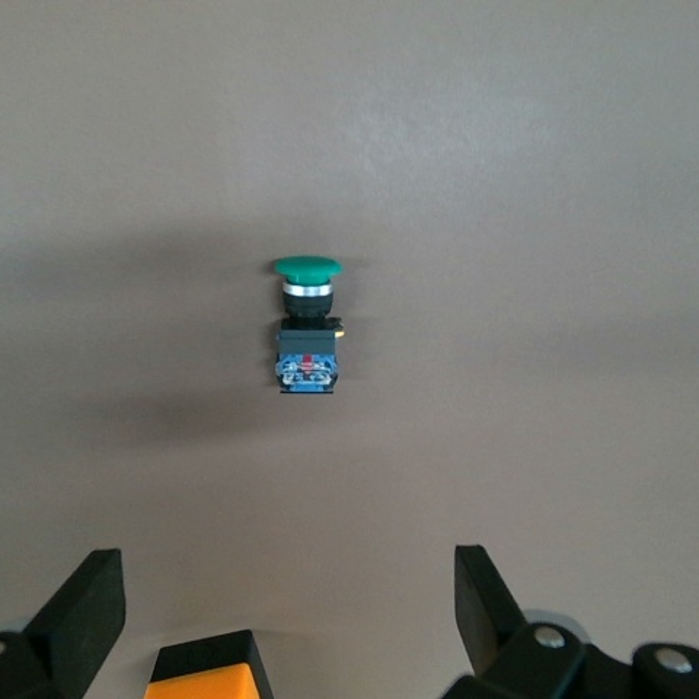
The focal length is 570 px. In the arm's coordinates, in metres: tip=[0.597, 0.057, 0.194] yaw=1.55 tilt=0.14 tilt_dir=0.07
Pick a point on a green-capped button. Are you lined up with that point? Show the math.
Green-capped button: at (305, 270)
Going straight down, the gripper lands at: (301, 380)
Gap right in the picture ≈ 0.004 m
Gap up in the picture ≈ 0.064 m
Picture right, in the arm's axes = (cos(yaw), sin(yaw)) = (cos(1.55), sin(1.55)) = (0.021, 1.000)
Picture up, in the arm's axes = (-sin(yaw), cos(yaw)) = (-1.000, 0.021)
Move = gap right · picture right + gap up · picture up = 0.004 · (0.021, 1.000) + 0.064 · (-1.000, 0.021) = (-0.064, 0.005) m
New position = tip + move = (0.597, 0.057) + (-0.064, 0.005) = (0.533, 0.062) m
Distance to move = √((-0.064)² + 0.005²) = 0.064 m
Lined up (within 0.02 m)? 0.064 ≥ 0.02, so no
